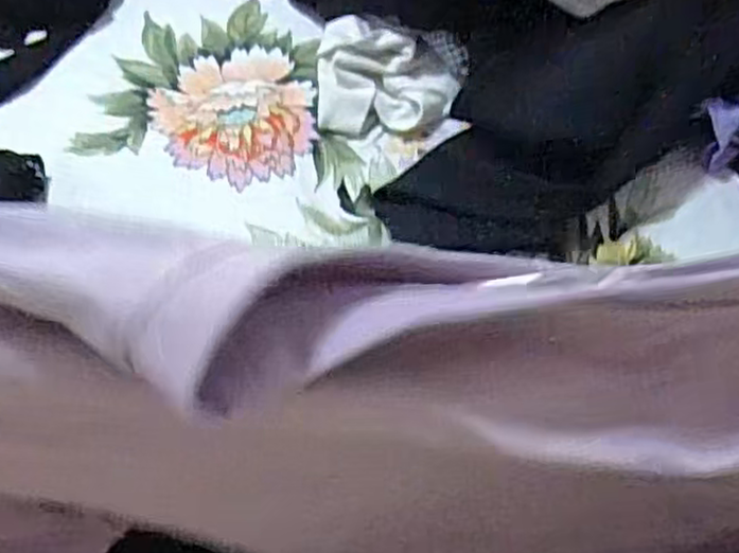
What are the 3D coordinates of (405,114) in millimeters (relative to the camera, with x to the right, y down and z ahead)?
(33, -147, 690)

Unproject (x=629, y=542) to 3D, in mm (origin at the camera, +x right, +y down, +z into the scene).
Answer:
(150, 154, 448)

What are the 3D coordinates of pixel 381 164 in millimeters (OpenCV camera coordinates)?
(10, -100, 677)

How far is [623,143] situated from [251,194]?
1.043ft

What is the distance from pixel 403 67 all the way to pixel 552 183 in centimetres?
17.6

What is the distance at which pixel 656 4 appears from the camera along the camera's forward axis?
63.3 centimetres

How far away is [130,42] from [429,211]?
342 mm

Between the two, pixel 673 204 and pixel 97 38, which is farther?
pixel 97 38

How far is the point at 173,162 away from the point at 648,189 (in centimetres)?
41.5

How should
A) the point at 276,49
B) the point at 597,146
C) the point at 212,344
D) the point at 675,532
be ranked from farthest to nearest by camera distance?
the point at 276,49 → the point at 597,146 → the point at 675,532 → the point at 212,344

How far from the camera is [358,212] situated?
0.651 m

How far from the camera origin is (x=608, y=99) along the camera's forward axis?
0.638m

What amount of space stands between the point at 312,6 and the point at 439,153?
224mm

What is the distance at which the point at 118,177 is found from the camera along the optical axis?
0.669 meters

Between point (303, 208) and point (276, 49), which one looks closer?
point (303, 208)

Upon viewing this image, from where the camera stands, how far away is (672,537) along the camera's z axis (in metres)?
0.446

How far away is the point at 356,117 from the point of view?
0.683 m

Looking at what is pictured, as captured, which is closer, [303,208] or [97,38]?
[303,208]

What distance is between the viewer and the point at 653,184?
65.4 centimetres

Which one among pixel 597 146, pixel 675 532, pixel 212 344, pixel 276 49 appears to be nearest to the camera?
pixel 212 344

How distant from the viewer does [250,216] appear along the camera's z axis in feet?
2.136

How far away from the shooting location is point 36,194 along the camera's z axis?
65.0cm

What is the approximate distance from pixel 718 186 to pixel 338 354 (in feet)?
1.913
